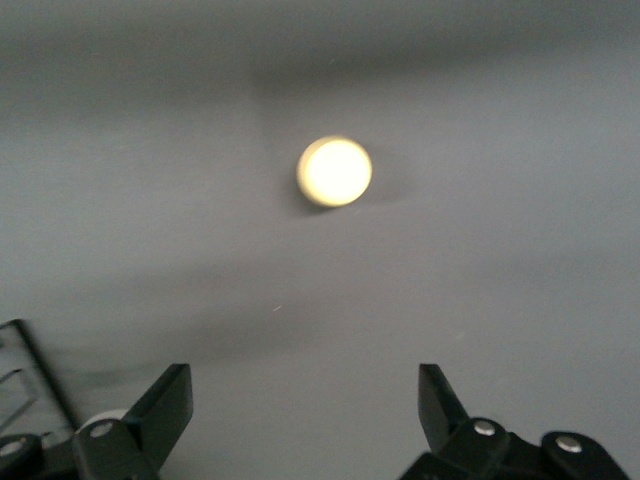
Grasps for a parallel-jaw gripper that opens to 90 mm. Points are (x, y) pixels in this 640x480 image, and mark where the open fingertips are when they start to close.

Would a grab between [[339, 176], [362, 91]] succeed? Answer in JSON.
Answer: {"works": false, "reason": "finger_hits_object"}

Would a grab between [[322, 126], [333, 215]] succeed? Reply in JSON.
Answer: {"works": true}

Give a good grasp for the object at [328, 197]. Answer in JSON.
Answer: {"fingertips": [[322, 212], [346, 130]]}

